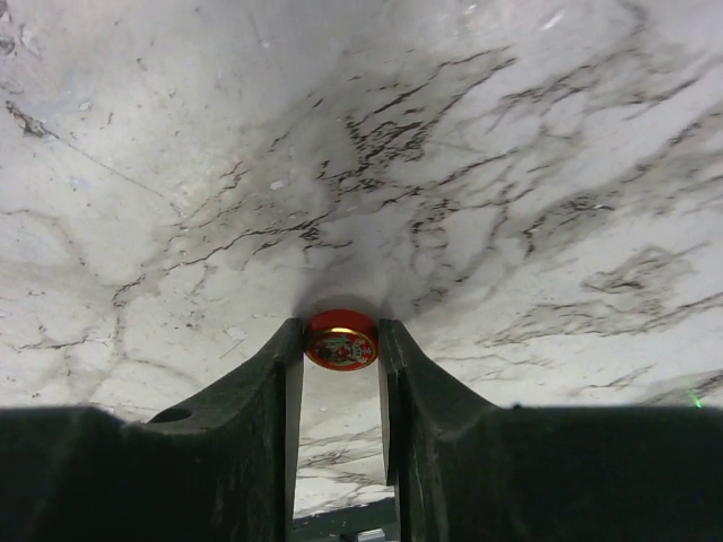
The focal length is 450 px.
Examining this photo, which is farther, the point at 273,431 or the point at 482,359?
the point at 482,359

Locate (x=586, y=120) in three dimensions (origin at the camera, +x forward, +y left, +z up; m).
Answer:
(0.105, -0.053, 0.036)

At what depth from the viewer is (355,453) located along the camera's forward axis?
220 millimetres

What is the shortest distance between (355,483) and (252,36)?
0.748 ft

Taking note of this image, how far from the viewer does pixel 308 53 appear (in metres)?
0.094

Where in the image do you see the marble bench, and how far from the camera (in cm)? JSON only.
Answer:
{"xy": [475, 169], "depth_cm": 11.3}

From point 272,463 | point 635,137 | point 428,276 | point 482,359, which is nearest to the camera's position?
point 272,463

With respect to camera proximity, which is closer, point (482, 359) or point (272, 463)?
point (272, 463)

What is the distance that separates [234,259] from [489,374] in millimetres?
108

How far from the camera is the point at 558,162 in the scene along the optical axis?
11.2 centimetres

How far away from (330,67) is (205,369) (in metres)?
0.122

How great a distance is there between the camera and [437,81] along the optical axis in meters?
0.098

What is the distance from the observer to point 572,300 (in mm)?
148

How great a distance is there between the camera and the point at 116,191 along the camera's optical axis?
0.116 m

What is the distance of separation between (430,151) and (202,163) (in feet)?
0.186

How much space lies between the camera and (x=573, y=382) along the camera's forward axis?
18.1 centimetres

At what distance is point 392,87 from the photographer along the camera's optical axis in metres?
0.099

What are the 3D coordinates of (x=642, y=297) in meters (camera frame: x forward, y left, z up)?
(0.147, -0.093, -0.008)
